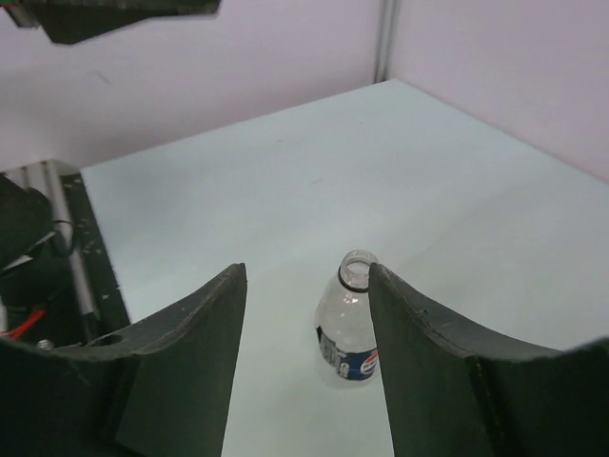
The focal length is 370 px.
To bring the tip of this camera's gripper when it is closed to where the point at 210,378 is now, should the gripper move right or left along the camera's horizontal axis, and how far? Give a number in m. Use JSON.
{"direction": "left", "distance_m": 0.025}

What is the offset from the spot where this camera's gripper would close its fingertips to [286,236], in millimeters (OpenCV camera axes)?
(-28, -9, 349)

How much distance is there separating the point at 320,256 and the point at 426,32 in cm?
58.1

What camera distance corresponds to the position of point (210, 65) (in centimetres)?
68.8

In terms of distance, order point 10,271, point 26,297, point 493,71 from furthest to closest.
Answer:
point 493,71, point 26,297, point 10,271

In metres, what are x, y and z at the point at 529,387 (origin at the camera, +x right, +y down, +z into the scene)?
(0.028, 0.020, 0.047)

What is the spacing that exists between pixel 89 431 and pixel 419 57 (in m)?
0.900

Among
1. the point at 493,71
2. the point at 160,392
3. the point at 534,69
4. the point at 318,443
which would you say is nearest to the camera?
the point at 160,392

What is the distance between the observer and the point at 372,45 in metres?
0.857

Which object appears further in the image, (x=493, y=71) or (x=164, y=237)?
(x=493, y=71)

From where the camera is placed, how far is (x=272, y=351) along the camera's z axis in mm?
378

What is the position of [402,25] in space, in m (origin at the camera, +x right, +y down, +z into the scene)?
(0.205, -0.453, 0.813)

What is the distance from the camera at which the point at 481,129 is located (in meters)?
0.709

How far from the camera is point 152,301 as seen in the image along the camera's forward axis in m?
0.423

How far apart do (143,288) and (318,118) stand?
0.475 m

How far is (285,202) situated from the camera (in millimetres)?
552

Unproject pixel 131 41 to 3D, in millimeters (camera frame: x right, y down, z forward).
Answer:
(-288, -308, 599)

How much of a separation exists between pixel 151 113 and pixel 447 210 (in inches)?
21.45

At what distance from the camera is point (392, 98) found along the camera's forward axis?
808mm

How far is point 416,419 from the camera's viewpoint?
87 mm

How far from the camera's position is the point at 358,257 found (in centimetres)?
27.6

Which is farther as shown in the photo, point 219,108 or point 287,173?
point 219,108

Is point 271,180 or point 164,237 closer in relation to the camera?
point 164,237

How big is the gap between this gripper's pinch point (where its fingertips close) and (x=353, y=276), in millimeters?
122

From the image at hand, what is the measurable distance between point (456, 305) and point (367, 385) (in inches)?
5.62

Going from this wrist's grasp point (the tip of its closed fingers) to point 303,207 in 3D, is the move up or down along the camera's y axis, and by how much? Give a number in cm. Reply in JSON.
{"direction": "up", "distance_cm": 5.1}

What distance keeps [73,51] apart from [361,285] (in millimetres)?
590
